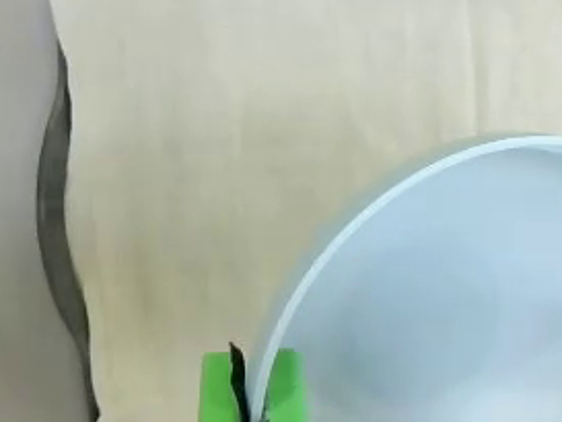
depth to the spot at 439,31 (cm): 34.7
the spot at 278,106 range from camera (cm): 33.6
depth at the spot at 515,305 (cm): 17.3
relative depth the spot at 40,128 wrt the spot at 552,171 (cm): 17.3
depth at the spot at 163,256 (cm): 32.9
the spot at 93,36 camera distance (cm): 30.5
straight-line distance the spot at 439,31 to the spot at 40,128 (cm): 19.4
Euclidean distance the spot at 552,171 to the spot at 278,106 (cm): 19.4
